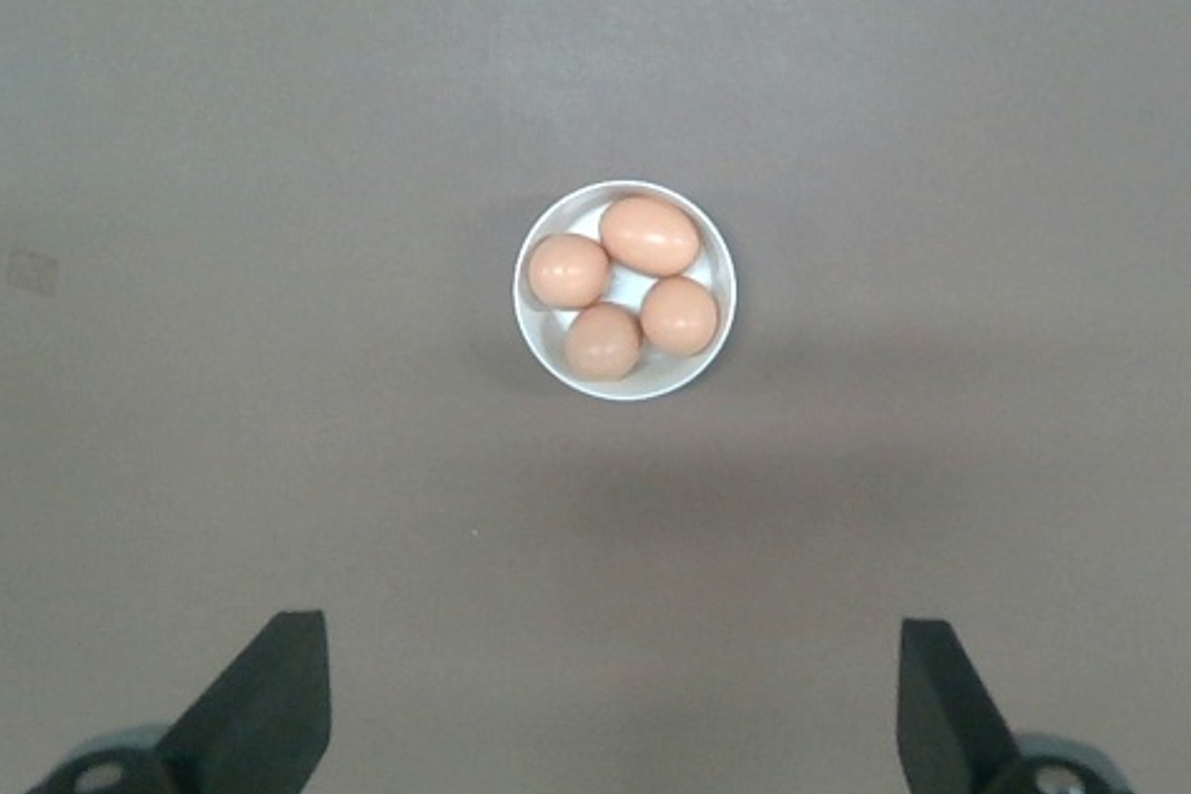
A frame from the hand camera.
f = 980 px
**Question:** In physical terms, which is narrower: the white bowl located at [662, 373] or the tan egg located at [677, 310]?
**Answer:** The tan egg

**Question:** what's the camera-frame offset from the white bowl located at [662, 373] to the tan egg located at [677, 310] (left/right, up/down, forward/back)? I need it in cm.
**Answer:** Right by 0.8cm; up by 3.5cm; back by 1.3cm

